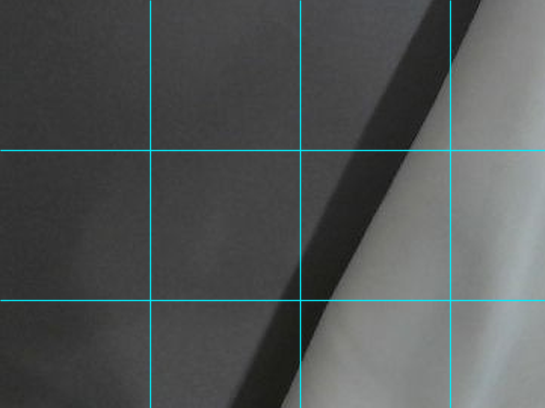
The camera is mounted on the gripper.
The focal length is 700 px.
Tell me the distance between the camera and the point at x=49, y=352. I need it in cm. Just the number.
15.0
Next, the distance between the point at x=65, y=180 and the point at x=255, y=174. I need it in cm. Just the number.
4.1
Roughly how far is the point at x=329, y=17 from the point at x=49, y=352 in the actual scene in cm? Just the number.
9.5
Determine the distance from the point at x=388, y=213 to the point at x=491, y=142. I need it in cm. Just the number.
3.0
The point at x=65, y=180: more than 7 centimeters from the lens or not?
Yes.
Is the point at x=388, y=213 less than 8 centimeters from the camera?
No.
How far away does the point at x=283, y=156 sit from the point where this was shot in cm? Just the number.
16.1
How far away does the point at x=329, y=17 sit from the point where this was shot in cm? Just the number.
16.1
